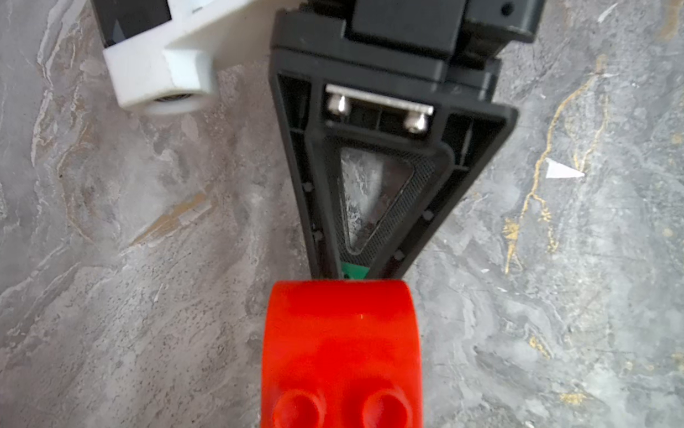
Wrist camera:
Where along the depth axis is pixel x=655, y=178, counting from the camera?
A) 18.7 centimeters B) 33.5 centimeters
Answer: A)
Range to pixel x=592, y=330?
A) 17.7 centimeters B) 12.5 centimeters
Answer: A)
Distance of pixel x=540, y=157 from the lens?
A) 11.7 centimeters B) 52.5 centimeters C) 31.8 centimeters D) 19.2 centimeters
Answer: D)
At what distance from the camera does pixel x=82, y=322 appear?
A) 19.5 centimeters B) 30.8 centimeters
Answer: A)
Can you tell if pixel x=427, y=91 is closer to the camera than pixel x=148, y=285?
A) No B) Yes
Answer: B)
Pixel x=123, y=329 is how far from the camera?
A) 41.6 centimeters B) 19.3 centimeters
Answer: B)
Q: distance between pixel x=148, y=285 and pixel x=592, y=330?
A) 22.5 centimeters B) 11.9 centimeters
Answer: A)
